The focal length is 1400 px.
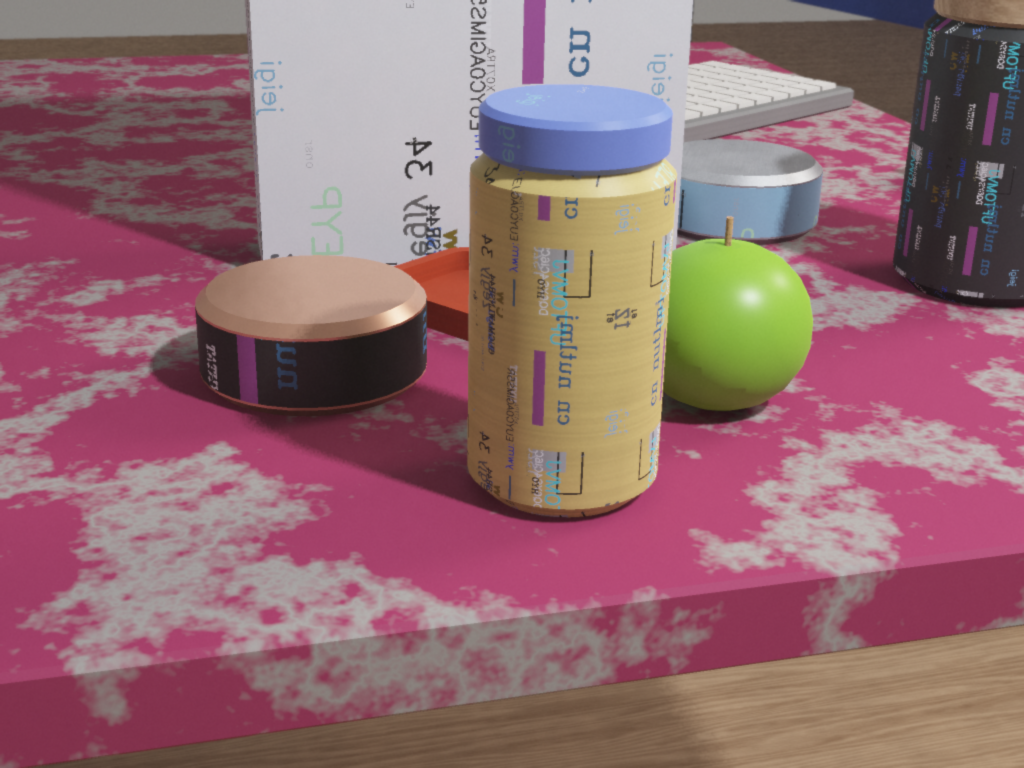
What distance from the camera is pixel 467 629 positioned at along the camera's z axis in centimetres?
38.1

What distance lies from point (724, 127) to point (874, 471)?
18.93 inches

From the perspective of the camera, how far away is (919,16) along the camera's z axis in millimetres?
5286

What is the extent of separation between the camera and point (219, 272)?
2.101 feet

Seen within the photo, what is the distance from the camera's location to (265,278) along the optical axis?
527 millimetres

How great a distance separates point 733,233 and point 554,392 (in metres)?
0.305

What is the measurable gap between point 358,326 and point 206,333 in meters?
0.057

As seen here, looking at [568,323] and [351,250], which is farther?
[351,250]

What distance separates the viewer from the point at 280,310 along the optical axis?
0.496 meters

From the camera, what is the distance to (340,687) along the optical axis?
1.238 ft

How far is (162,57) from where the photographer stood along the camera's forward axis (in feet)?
3.705

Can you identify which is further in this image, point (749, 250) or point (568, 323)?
point (749, 250)

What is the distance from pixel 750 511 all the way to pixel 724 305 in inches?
2.98

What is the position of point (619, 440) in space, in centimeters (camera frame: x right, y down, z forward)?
(3.2, 1.7, 42.0)

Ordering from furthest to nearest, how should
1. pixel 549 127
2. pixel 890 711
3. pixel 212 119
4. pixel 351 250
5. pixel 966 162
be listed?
pixel 890 711 → pixel 212 119 → pixel 351 250 → pixel 966 162 → pixel 549 127

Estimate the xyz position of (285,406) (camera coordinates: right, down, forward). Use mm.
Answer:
(-79, 8, 492)

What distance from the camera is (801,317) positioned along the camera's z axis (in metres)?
0.485

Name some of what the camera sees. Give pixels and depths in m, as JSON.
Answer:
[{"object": "can", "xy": [748, 191], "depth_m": 0.680}]
